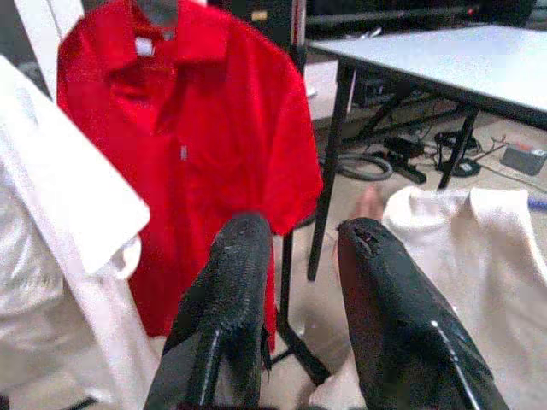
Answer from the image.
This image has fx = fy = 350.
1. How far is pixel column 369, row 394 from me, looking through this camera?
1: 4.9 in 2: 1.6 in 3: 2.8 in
3: 2.8 in
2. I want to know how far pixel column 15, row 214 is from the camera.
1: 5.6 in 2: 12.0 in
2: 12.0 in
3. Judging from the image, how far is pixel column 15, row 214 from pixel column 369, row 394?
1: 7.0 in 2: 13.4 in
2: 13.4 in
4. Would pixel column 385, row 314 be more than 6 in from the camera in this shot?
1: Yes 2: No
2: No
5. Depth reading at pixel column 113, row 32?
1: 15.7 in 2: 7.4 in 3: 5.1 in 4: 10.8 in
1: 15.7 in
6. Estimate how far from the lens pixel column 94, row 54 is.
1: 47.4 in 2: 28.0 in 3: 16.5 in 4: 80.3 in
3: 16.5 in
